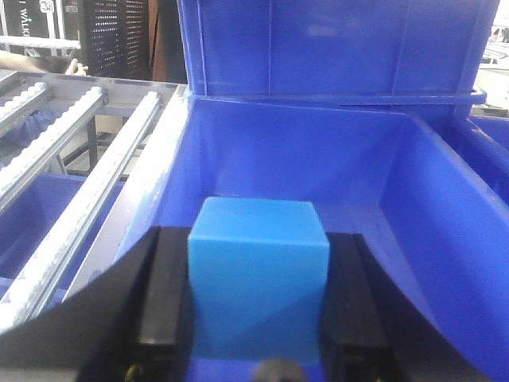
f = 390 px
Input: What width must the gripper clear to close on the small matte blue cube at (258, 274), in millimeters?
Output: 33
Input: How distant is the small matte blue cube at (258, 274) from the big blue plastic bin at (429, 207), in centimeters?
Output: 47.8
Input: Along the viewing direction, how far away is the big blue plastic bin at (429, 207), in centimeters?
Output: 51.3
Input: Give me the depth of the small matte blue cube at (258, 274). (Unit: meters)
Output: 0.097
